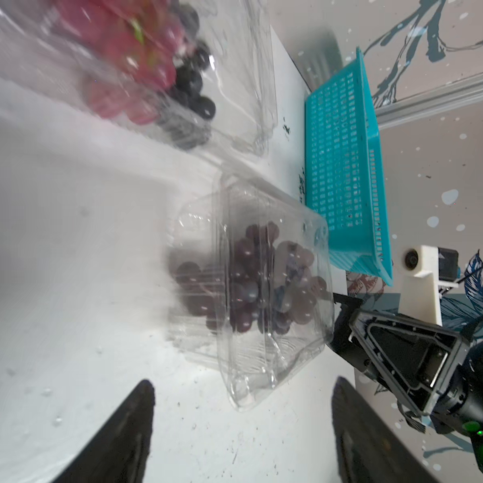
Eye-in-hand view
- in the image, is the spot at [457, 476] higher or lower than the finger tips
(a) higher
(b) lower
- b
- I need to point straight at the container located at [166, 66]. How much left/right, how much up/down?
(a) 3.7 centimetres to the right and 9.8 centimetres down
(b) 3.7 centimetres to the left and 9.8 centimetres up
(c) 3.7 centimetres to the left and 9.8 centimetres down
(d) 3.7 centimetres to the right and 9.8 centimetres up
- b
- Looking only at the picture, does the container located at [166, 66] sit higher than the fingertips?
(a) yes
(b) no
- a
